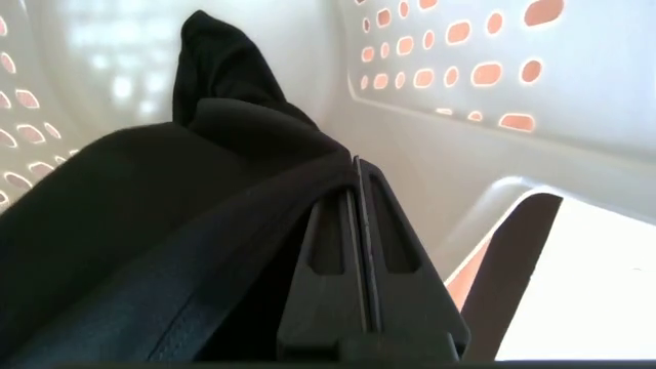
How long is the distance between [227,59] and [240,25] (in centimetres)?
5.7

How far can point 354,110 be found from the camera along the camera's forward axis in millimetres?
377

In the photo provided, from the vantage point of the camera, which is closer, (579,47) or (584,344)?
(579,47)

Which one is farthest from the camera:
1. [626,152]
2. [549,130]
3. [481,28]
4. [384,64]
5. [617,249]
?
[617,249]

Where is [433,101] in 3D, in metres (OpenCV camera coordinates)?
(0.090, -0.071, 0.280)

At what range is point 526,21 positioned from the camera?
0.664 feet

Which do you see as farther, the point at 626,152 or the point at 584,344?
the point at 584,344

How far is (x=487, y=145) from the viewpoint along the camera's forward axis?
0.220 metres

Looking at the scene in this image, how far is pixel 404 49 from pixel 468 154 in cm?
13.5

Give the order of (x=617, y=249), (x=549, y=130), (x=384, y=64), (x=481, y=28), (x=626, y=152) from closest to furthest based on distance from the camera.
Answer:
1. (x=626, y=152)
2. (x=549, y=130)
3. (x=481, y=28)
4. (x=384, y=64)
5. (x=617, y=249)

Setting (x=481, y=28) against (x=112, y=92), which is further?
(x=112, y=92)

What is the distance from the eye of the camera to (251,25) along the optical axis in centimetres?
38.6

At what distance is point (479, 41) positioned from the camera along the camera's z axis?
0.774 ft

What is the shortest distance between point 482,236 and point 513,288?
42.5 cm

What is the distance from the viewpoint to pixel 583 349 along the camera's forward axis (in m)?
0.423

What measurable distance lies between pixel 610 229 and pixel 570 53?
376 millimetres

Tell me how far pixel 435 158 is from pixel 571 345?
1.271 feet

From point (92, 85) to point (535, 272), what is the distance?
0.641 meters

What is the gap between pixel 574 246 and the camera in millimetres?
468

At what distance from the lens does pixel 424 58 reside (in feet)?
0.946

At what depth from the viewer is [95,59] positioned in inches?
13.70

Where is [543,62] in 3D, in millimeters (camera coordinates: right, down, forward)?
(129, -74, 195)

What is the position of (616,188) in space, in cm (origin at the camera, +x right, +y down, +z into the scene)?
(13.6, 0.1, 15.3)
